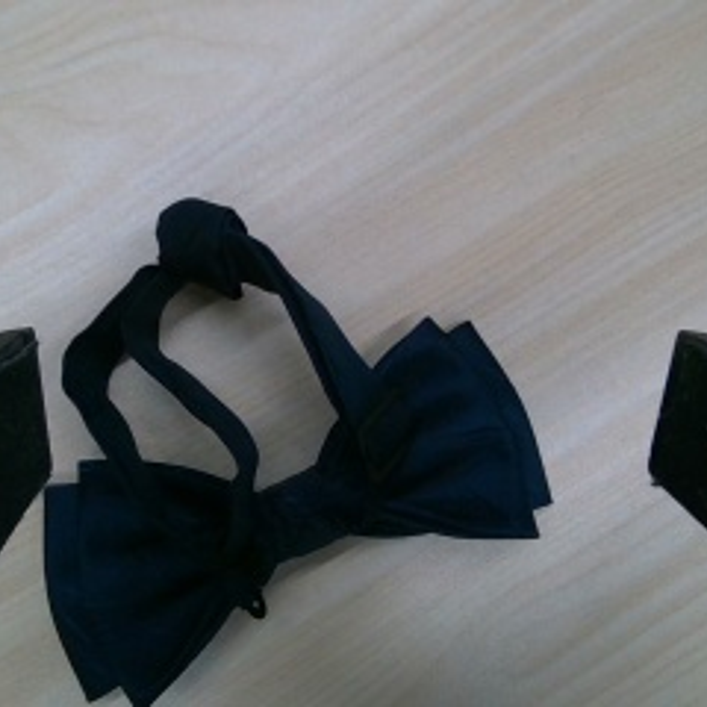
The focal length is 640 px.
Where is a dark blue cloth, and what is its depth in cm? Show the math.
Position in the image: (169, 540)
Opposite edges: (47, 503), (444, 331)
Apparent span = sqrt((444 - 47)^2 + (503 - 331)^2) = 433 px
Physical span: about 10.3 cm
Distance from the camera = focal length * physical span / apparent span = 640 * 10.3 / 433 = 15.2 cm
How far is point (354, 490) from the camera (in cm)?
14.3
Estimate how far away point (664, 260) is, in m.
0.17
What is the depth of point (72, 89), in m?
0.17
